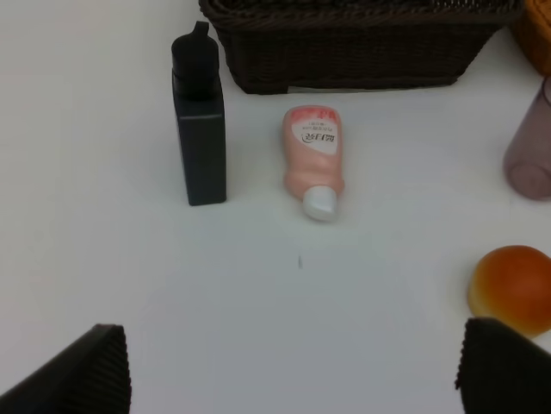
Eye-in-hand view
which is nearer, the pink tube seen at (x=313, y=159) or the spot at pixel (x=290, y=337) the spot at pixel (x=290, y=337)
59 centimeters: is the pump bottle seen at (x=200, y=129) farther than that from the camera? no
If I drew a straight line from the pump bottle seen at (x=200, y=129) to the pink tube seen at (x=313, y=159), how long would it be? 11.2 centimeters
What's the depth to the spot at pixel (x=81, y=109)? 50.1 centimeters
